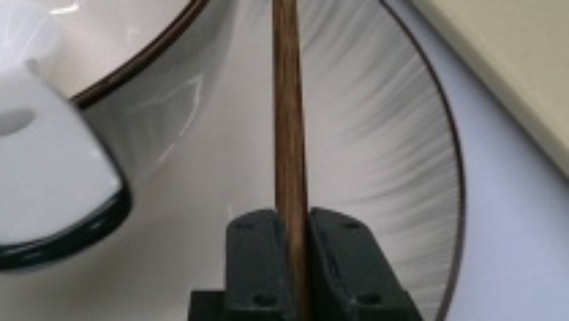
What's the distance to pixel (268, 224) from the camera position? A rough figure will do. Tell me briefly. 10 cm, roughly.
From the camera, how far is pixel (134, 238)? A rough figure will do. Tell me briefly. 15 cm from the camera.
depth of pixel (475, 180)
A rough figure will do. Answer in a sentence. Its depth is about 17 cm.
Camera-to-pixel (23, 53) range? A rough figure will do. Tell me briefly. Close to 15 cm.
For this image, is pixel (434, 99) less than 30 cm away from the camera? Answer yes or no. yes
